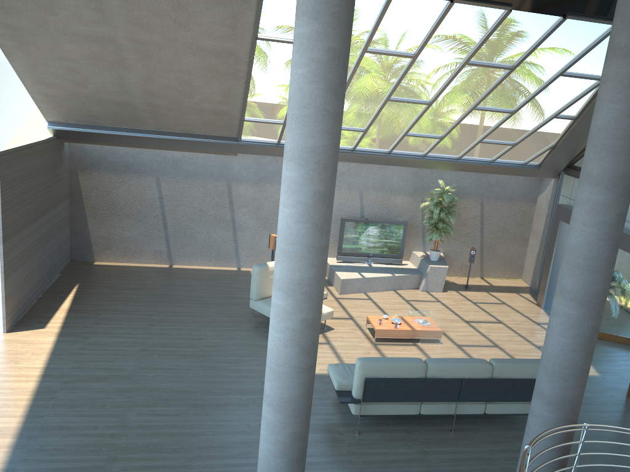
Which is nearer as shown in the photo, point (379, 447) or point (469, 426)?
point (379, 447)

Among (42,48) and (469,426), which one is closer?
(469,426)

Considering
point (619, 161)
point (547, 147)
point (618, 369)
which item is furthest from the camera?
point (547, 147)

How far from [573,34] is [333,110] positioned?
5.32m

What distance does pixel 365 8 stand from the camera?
6781 millimetres

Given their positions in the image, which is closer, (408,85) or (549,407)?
(549,407)

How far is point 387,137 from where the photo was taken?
34.5 ft

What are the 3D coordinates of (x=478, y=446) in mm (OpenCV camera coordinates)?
(2000, 2571, 6656)

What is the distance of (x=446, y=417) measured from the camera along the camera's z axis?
23.7 ft

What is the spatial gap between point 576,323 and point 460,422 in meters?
3.32

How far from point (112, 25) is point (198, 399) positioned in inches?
199

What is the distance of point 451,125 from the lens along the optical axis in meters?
9.99

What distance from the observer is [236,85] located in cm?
870

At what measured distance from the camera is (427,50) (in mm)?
7665

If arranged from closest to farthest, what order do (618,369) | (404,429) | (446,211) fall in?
(404,429)
(618,369)
(446,211)

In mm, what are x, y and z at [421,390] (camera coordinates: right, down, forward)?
(1296, 1890, 6664)

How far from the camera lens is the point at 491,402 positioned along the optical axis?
277 inches

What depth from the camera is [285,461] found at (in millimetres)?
4154

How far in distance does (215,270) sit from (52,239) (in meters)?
3.39

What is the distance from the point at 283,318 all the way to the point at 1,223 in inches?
234

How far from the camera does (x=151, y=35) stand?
7.44 meters

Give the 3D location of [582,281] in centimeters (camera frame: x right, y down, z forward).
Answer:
(208, 35, 425)

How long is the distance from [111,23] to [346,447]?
6.14m
